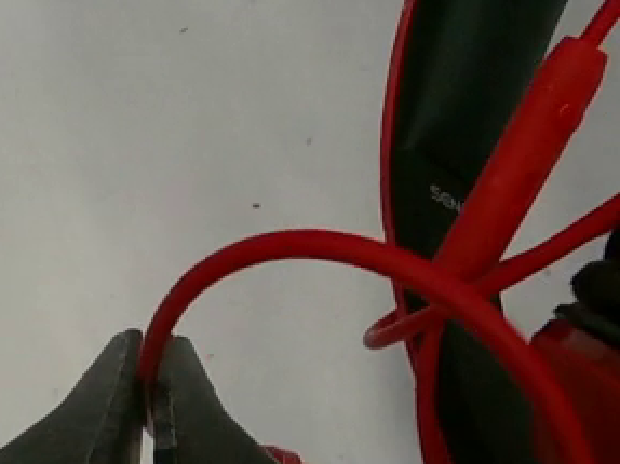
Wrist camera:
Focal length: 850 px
Prompt: Figure out whether point (549,104) or point (618,124) is nearer the camera. Reply in plain English.
Response: Point (549,104) is the nearer one.

Prompt: What's the depth to point (255,102)? Reply in plain English.
Response: 33.2 centimetres.

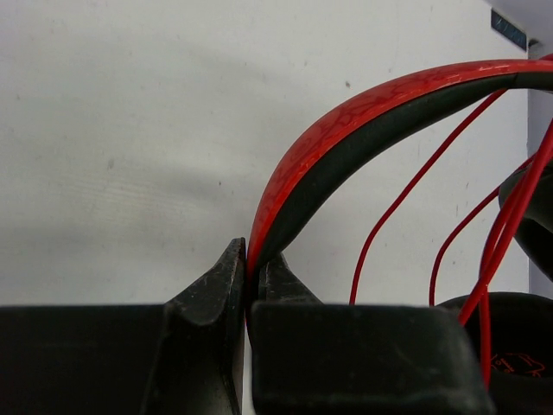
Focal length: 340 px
Prompt: Figure out whether point (378,120) or point (182,38) is nearer the camera. Reply in plain English.
Response: Point (378,120) is the nearer one.

Prompt: What's the depth to point (156,64)? Reply in plain English.
Response: 26.2 centimetres.

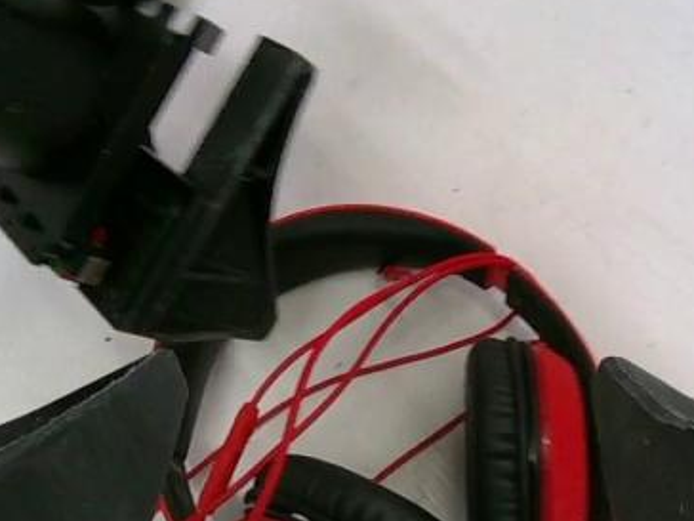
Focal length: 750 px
Prompt: Figure out whether point (65,464) or point (609,270) is nearer the camera. Reply in plain English.
Response: Point (65,464) is the nearer one.

Prompt: What's the depth to point (151,210)? Reply in plain English.
Response: 23.6 centimetres.

